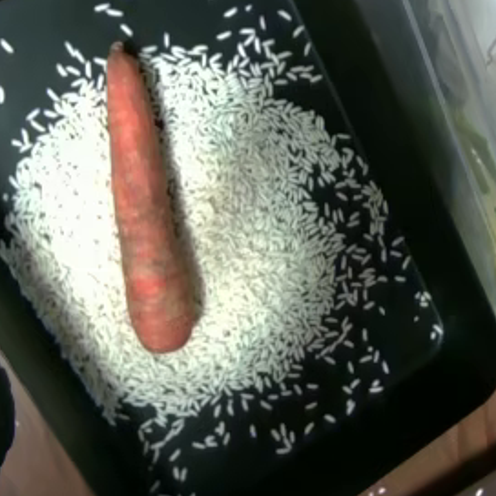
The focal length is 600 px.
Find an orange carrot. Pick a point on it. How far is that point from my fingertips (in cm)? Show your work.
Where the fingertips would meet: pixel (281, 387), depth ≈ 9.5 cm
Orange carrot: pixel (163, 314), depth ≈ 25.1 cm
Forward = object depth - fingertip depth = 25.1 - 9.5 = 15.6 cm
Right of the fingertips ≈ -5.2 cm
Down from the fingertips ≈ 2.4 cm
Total distance = √(forward² + right² + down²) = √(15.6² + (-5.2)² + 2.4²) = 16.6 cm
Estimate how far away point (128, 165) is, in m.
0.242
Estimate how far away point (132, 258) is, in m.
0.246
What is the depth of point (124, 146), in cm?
24.2
